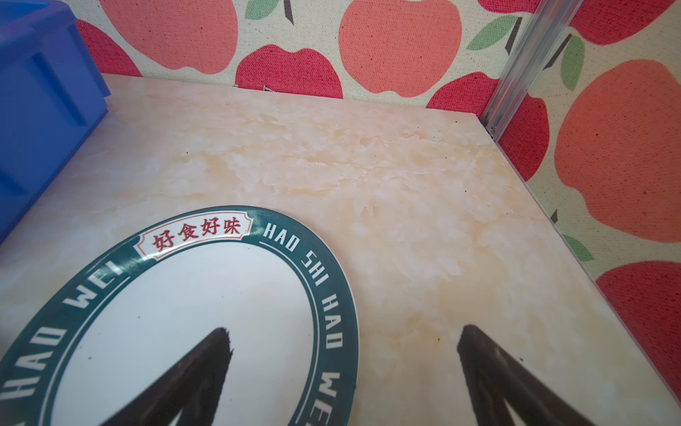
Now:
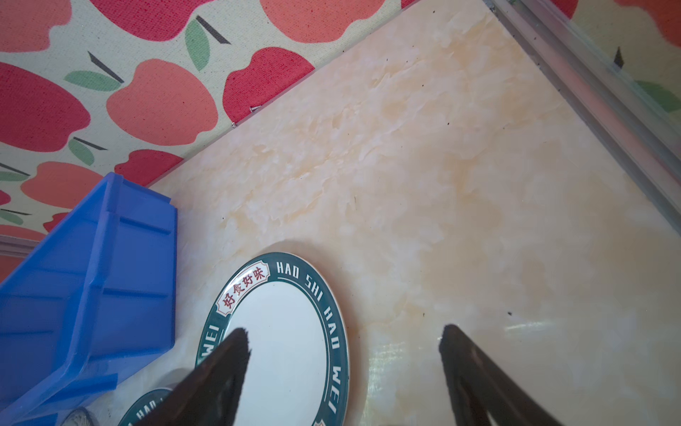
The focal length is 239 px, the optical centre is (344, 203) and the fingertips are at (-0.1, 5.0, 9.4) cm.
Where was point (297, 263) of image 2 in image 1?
[301, 233]
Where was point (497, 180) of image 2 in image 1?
[504, 246]
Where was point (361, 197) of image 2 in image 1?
[381, 208]
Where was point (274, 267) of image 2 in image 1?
[260, 227]
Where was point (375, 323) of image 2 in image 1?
[380, 334]
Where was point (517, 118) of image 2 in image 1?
[516, 212]
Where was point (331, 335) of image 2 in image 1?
[329, 330]
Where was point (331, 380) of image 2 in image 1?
[316, 390]
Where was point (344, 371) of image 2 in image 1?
[346, 380]
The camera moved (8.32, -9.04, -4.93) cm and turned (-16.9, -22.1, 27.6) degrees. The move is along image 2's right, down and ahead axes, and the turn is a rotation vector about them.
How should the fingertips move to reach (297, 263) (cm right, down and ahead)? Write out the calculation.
Same point in image 1: (301, 233)
Lens distortion: small
Without the rotation = (301, 233) rotated by (16.9, 22.1, -27.6) degrees = (393, 158)
Disparity in y = 158 - 263 = -105 px
Pixels from centre = 158 - 203 = -45 px
Depth = (focal length * move down - pixels from centre * move ahead) / disparity = (239 * (-9.04) - (-45) * (-4.93)) / (-105) = (-2160.56 - 221.85) / (-105) = -2382.41 / (-105) = 22.7 cm
Right of the camera: about -4.4 cm
Down from the camera: about 5.3 cm
From the fingertips = (right, down, depth) - fingertips = (-4.4, 5.3, 22.7) - (-0.1, 5.0, 9.4) = (-4.3, 0.3, 13.3) cm
Between the fingers? no
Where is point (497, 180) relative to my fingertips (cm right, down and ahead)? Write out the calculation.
Same point in image 1: (504, 246)
Lens distortion: small
Without the rotation = (504, 246) rotated by (16.9, 22.1, -27.6) degrees = (692, 26)
Disparity in x = 692 - 497 = 195 px
Pixels from centre = 692 - 344 = 348 px
Depth = (focal length * move right - pixels from centre * move ahead) / disparity = (239 * 8.32 - 348 * (-4.93)) / 195 = (1988.48 - (-1715.64)) / 195 = 3704.12 / 195 = 19.0 cm
Right of the camera = (x - centre x) * depth / focal length = (497 - 344) * 19.0 / 239 = 12.2 cm
Down from the camera = (y - centre y) * depth / focal length = (180 - 203) * 19.0 / 239 = -1.8 cm
From the fingertips = (right, down, depth) - fingertips = (12.2, -1.8, 19.0) - (-0.1, 5.0, 9.4) = (12.3, -6.8, 9.6) cm
Between the fingers? no
